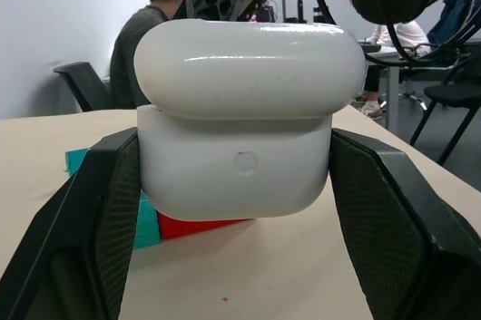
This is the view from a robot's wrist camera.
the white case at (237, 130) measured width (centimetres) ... 5.0
